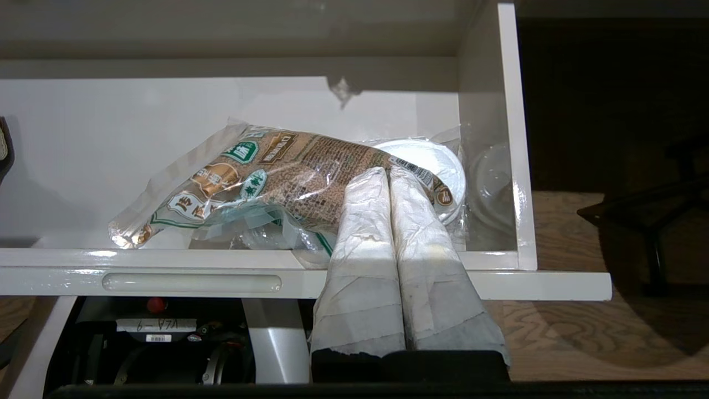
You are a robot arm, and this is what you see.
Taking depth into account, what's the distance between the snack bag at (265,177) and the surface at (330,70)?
Around 22.1 cm.
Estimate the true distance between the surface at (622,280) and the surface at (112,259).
Around 98.1 cm, point to point.
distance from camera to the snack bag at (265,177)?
34.6 cm.
